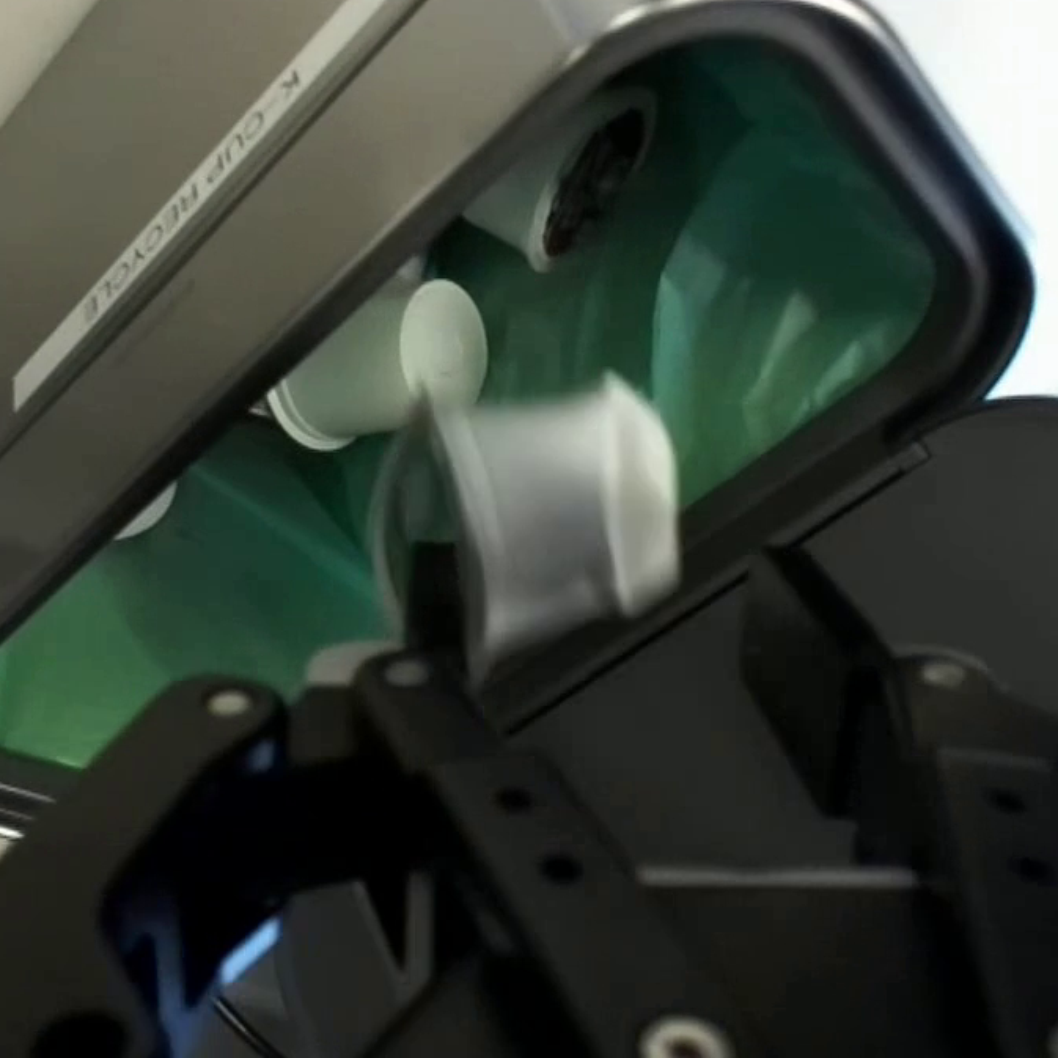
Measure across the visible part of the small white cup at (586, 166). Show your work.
True size ≈ 4.8 cm
Endpoints: (504, 241), (654, 105)
Size in pixels = √((654 - 504)² + (241 - 105)²) = 202 px
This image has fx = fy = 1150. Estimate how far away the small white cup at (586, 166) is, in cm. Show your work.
Distance from the camera = focal length · true size / size in pixels = 1150 · 4.8 / 202 = 27.3 cm
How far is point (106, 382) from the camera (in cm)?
21.9
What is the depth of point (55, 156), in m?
0.305
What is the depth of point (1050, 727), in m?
0.125
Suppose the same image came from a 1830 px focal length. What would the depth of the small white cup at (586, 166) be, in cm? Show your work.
Distance from the camera = focal length · true size / size in pixels = 1830 · 4.8 / 202 = 43.5 cm
